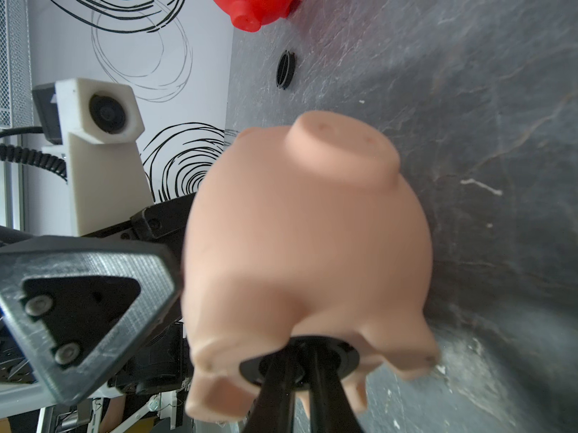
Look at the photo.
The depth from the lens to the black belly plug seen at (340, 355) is 0.082 m.
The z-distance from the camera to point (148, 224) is 0.158 m.
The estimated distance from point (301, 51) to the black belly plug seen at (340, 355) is 0.253 m.
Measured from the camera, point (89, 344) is 0.106 m away.
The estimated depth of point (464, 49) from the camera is 0.099 m.
